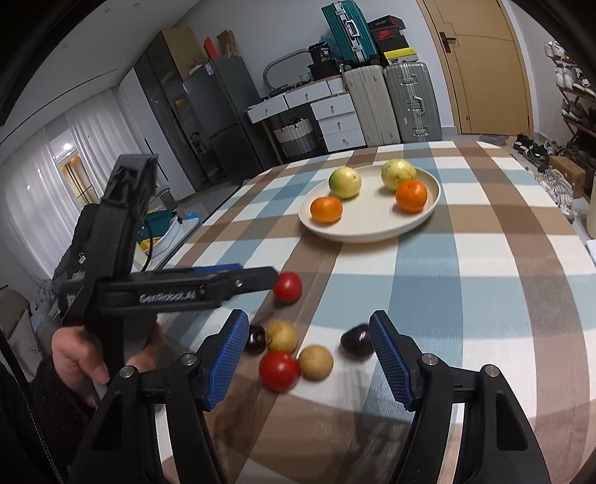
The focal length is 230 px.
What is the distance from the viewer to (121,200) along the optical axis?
102 millimetres

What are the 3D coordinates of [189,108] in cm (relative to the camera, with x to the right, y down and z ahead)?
(-122.8, -154.4, 175.7)

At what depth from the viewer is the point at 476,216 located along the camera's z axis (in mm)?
196

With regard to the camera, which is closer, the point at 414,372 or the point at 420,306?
the point at 414,372

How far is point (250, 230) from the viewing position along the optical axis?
13.44 inches

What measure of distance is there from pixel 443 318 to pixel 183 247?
433 mm

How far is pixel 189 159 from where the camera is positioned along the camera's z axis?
7.497 feet

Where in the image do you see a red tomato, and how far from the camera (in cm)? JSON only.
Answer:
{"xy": [288, 286], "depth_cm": 19.5}

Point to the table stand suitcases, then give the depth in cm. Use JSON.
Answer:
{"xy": [410, 104], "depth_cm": 124.6}

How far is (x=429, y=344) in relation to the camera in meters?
0.127

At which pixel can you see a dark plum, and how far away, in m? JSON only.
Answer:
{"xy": [357, 340], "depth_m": 0.135}

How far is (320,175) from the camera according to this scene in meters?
0.422

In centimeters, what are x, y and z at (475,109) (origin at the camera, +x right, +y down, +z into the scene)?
(150.4, -133.9, 131.1)

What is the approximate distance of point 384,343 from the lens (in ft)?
0.293

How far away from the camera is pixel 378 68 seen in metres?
1.141

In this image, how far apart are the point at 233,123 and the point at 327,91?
880 mm

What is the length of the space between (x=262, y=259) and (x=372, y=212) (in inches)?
5.64

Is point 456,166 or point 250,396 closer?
point 250,396

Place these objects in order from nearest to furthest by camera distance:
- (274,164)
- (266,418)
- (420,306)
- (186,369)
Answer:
(186,369)
(266,418)
(420,306)
(274,164)

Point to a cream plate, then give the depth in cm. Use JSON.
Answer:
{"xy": [369, 223], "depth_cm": 24.8}

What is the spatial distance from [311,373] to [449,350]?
91 millimetres
